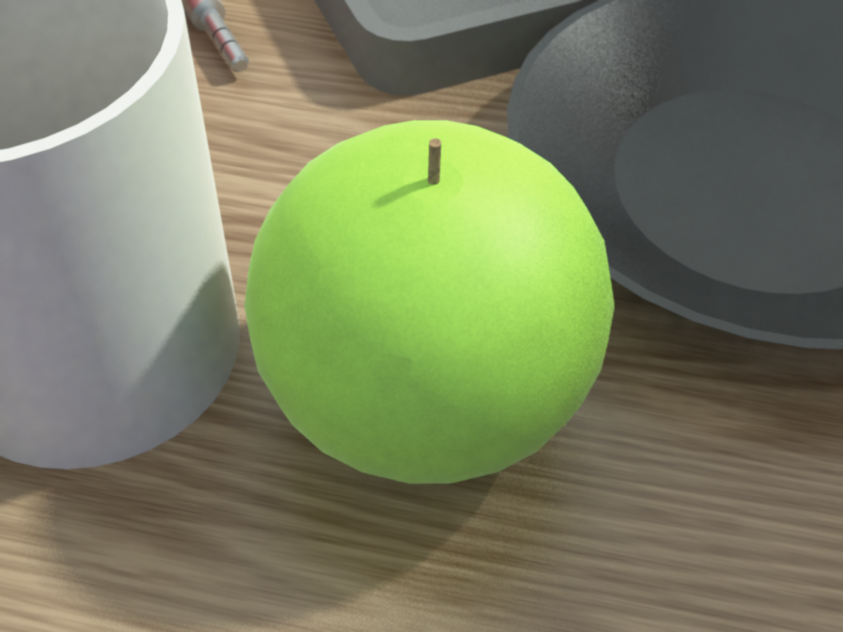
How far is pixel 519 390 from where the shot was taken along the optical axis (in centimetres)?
21.4

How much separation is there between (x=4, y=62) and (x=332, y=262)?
0.342ft

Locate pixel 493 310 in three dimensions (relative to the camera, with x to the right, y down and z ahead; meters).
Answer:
(0.014, -0.001, 0.208)

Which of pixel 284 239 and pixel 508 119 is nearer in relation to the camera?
pixel 284 239

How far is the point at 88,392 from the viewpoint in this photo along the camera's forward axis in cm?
24.0

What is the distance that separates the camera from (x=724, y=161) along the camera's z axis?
1.077 ft

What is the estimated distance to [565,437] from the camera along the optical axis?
270 millimetres

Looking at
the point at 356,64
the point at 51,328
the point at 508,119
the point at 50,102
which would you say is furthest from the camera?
the point at 356,64

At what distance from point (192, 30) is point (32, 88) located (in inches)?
4.60

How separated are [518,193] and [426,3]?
0.18m

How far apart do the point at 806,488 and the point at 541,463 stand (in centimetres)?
6.4

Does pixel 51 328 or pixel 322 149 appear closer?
pixel 51 328

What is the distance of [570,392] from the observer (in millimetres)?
225

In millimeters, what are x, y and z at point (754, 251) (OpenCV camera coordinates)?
(94, -18, 305)

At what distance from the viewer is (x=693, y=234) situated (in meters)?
0.31

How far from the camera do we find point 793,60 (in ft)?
1.15

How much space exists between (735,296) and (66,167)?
177 millimetres

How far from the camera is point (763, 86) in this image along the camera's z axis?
35.0 cm

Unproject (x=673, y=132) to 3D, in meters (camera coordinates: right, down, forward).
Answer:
(0.078, -0.057, 0.336)

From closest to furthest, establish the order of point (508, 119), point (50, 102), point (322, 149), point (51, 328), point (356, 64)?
point (51, 328) → point (50, 102) → point (508, 119) → point (322, 149) → point (356, 64)

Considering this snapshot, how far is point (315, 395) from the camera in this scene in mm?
219

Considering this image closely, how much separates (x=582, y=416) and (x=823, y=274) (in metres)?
0.08
